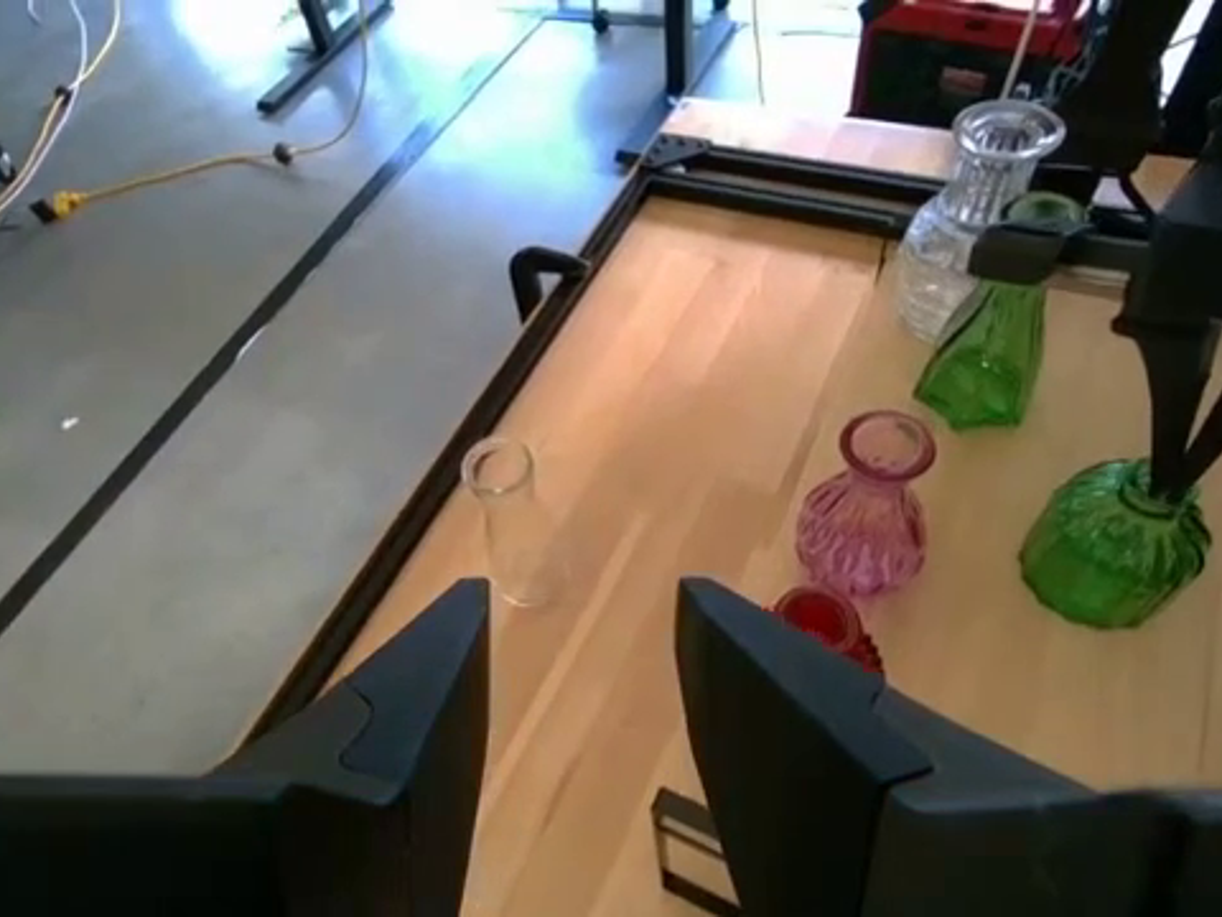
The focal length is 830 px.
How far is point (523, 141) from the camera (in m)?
2.474
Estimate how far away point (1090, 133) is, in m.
0.607
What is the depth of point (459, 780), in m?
0.077
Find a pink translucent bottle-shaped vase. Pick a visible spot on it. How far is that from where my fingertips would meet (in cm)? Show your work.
Where the fingertips would meet: pixel (580, 610), depth ≈ 11.0 cm
Pink translucent bottle-shaped vase: pixel (861, 523), depth ≈ 37.7 cm
Ahead = object depth - fingertip depth = 37.7 - 11.0 = 26.7 cm
Right of the fingertips ≈ 15.4 cm
Down from the fingertips ≈ 0.7 cm
Distance = sqrt(ahead^2 + right^2 + down^2) = sqrt(26.7^2 + 15.4^2 + 0.7^2) = 30.8 cm
